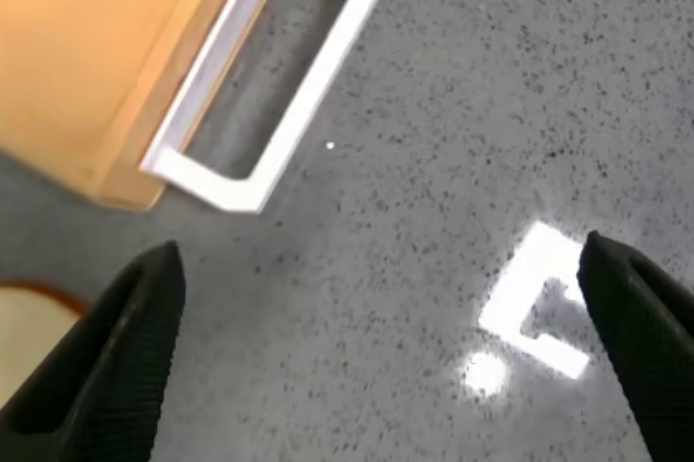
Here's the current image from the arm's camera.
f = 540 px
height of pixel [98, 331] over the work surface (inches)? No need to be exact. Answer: Around 8 inches.
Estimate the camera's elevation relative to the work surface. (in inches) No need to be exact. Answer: Around 12 inches.
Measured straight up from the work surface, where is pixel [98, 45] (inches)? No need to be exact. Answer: Around 3 inches.
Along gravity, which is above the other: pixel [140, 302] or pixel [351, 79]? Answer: Pixel [140, 302].
